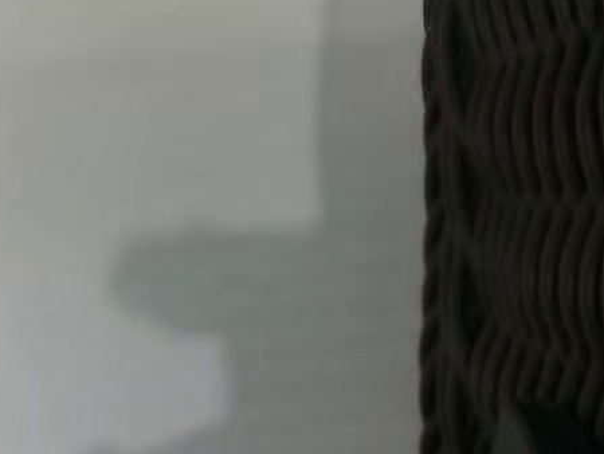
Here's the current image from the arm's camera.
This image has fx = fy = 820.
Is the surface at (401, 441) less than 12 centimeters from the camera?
no
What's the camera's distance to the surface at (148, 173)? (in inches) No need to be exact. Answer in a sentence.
The z-distance from the camera to the surface at (148, 173) is 11 inches.
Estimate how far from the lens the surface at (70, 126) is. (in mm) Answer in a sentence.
From where the picture was taken, the surface at (70, 126) is about 276 millimeters away.
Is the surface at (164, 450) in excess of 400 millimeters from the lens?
no
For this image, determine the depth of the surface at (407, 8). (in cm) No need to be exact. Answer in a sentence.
Along the camera's viewing axis, the surface at (407, 8) is 29 centimeters out.
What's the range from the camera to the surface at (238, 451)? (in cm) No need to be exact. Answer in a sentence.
The z-distance from the camera to the surface at (238, 451) is 26 centimeters.
